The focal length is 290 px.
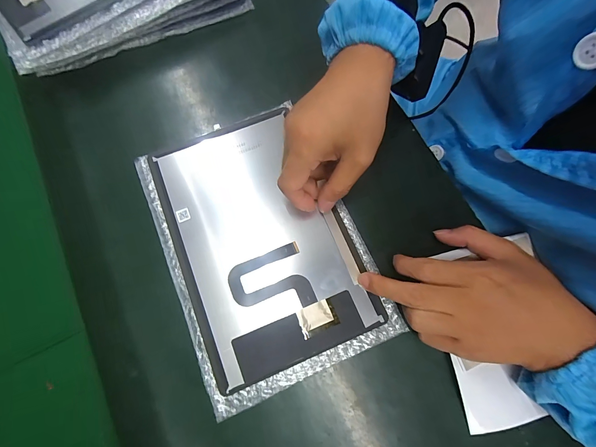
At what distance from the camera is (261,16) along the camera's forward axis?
1.227ft

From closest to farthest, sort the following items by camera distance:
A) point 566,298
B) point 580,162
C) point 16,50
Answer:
point 580,162, point 566,298, point 16,50

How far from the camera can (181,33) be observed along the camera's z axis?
367mm

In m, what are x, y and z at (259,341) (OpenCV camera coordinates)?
(-0.034, 0.106, 0.265)

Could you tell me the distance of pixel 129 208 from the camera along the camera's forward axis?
0.999 ft

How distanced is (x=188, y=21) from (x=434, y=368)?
1.545ft

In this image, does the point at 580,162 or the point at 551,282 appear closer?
the point at 580,162

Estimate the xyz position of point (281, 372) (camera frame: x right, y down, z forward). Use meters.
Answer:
(-0.015, 0.132, 0.262)

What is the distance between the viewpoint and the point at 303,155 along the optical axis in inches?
9.29

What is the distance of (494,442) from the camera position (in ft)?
0.809

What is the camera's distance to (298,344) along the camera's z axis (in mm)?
266

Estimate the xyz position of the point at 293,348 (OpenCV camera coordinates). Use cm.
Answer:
(-0.4, 11.2, 26.4)

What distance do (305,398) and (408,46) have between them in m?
0.313

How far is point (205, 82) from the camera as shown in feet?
1.158

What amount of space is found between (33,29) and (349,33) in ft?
1.045

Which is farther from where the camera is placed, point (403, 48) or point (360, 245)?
point (360, 245)

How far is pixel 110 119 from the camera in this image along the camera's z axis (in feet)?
1.096

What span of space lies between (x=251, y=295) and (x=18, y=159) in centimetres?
51.4

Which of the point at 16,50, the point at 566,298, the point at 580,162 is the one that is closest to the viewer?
the point at 580,162

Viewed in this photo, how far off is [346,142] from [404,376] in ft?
0.691

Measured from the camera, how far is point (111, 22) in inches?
12.54

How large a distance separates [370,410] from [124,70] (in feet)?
1.492
